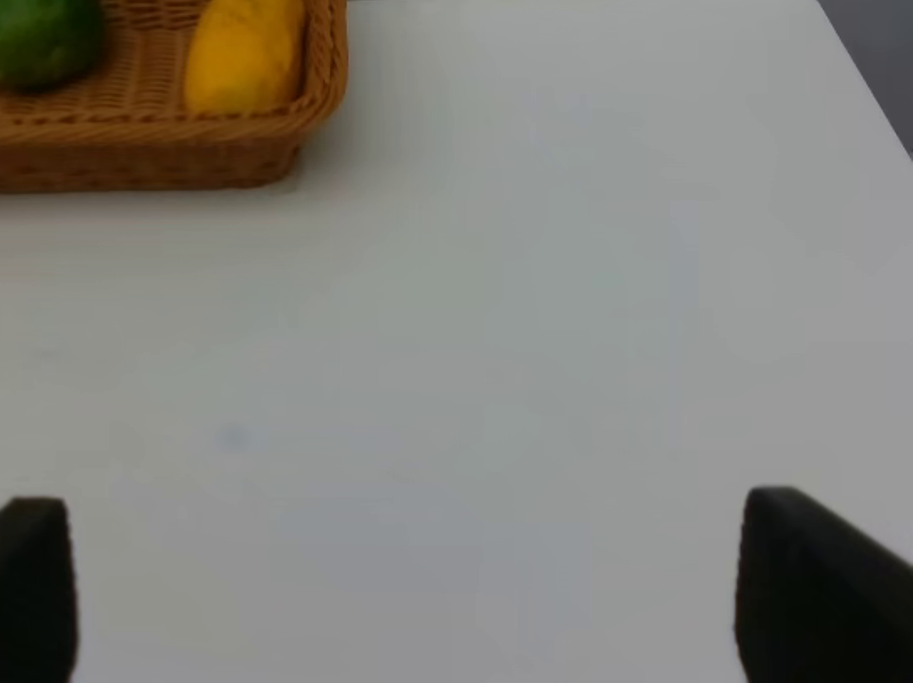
### Given the gripper's current pointing direction, how far ahead of the fingertips is the light tan basket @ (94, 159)?
Options: 131 cm | 72 cm | 39 cm | 21 cm
39 cm

### I need to know whether the orange mango is less than 20 cm from the hand's fingertips.
Options: Yes | No
No

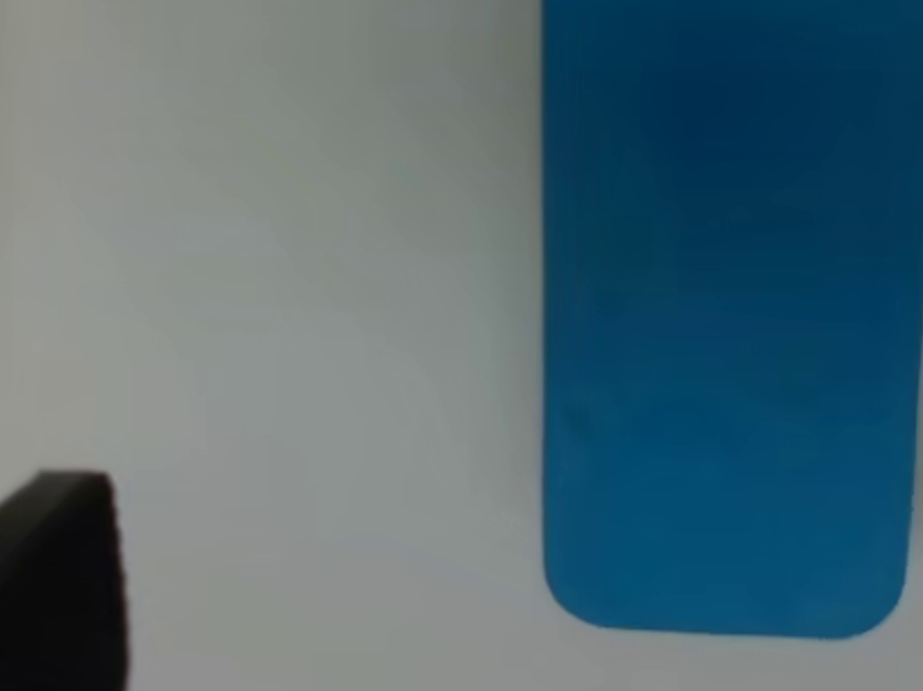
### Given the gripper's current pointing direction, how far ahead of the fingertips is the eraser?
Options: 6 cm | 11 cm
6 cm

